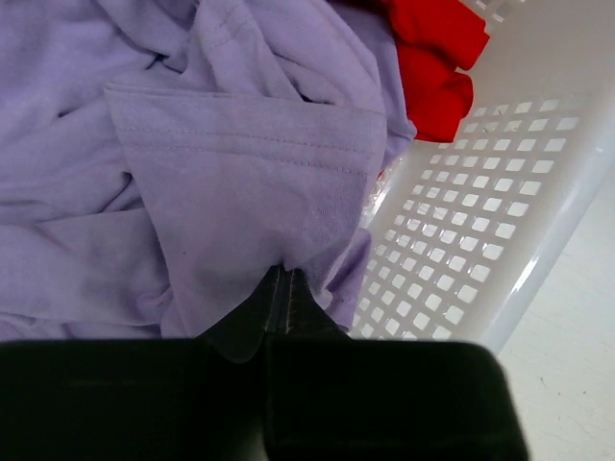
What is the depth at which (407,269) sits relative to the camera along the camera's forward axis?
20.3cm

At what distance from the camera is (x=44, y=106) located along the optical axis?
15.1 centimetres

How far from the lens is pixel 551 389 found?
271 mm

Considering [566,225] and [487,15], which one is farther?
[487,15]

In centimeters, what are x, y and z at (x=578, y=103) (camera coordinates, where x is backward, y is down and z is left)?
(-15.7, -5.5, -11.7)

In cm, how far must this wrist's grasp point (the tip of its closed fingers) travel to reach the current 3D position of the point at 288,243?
1.9

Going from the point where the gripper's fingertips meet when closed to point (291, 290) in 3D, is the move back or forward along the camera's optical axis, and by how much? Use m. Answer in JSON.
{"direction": "back", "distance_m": 0.035}

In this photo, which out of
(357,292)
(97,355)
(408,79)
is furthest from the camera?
(357,292)

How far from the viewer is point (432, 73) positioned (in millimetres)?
179

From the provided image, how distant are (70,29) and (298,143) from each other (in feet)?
0.372

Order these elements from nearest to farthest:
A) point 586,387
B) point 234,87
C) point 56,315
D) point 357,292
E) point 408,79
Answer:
point 234,87 < point 56,315 < point 408,79 < point 357,292 < point 586,387

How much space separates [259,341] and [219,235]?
7.3 centimetres

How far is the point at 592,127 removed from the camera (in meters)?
0.148

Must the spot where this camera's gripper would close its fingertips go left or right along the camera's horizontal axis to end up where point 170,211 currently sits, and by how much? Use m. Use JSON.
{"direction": "left", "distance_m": 0.046}

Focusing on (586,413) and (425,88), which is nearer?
(425,88)

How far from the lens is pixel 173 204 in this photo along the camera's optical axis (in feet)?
0.482

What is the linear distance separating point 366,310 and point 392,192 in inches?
2.97

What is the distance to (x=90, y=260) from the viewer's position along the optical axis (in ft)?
0.511

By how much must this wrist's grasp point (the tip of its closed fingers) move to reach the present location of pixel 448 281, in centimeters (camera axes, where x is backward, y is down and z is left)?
(-2.6, 0.6, -7.5)

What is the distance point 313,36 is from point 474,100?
0.121m

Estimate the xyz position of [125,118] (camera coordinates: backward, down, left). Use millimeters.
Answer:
(-138, -43, 65)

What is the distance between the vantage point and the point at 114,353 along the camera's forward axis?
34 mm

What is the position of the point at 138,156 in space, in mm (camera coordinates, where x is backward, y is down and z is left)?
(-143, -30, 61)

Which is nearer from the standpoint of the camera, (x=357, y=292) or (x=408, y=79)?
(x=408, y=79)

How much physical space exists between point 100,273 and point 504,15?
22.6 cm

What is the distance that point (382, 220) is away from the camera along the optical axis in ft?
0.772

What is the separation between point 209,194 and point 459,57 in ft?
0.439
